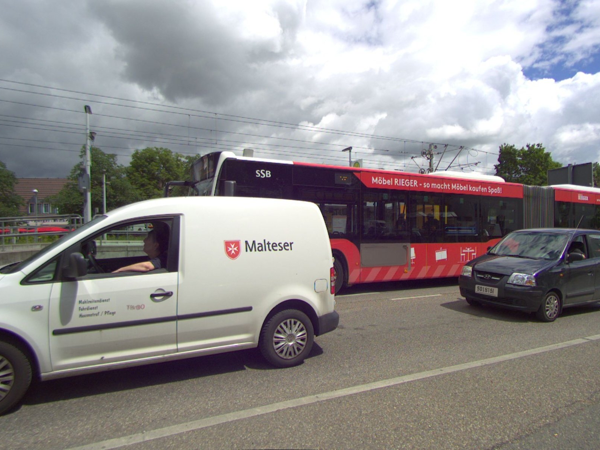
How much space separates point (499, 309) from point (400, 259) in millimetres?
2490

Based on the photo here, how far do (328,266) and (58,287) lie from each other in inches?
106

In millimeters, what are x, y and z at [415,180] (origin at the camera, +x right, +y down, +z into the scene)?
(2883, -1056, 9408)

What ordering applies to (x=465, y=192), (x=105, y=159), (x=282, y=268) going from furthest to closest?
(x=105, y=159), (x=465, y=192), (x=282, y=268)

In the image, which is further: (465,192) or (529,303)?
(465,192)

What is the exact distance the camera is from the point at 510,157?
2180 inches

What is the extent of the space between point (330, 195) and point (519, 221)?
577 cm

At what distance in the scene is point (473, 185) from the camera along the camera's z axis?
1046cm

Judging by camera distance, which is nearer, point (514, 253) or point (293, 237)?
point (293, 237)

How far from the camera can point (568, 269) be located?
6.62 m

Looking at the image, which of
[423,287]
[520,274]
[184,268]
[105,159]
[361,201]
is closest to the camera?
[184,268]

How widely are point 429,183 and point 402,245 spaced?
5.74 feet

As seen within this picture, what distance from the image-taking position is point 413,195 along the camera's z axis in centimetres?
1230

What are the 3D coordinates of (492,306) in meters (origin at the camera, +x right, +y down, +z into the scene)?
(3.64, 1.49, 7.17)

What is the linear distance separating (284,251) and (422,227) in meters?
9.61

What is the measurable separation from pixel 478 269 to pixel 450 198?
6942mm

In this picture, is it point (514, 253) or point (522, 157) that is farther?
point (522, 157)

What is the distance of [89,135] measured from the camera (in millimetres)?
10785

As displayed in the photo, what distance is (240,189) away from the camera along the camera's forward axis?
3.80m

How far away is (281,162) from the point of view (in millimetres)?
7550

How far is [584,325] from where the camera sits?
6.10 metres

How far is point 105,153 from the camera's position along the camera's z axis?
28596mm

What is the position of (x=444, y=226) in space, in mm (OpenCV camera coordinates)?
(3898, 35, 10194)
